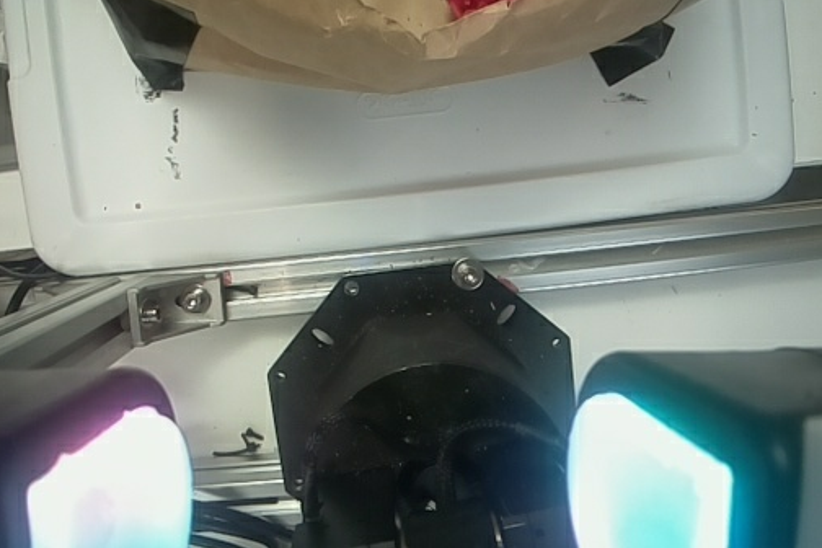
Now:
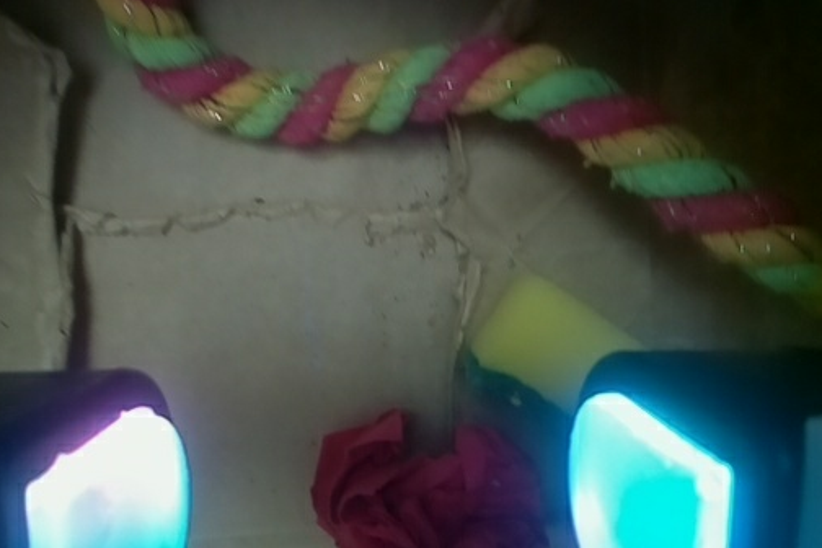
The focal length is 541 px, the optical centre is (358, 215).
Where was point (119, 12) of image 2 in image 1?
out of view
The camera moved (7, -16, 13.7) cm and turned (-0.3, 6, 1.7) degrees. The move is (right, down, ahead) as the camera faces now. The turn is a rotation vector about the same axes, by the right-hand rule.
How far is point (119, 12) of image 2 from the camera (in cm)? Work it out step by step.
Match in image 1: out of view, so can't triangulate
Depth by eye ~ 11.4 cm
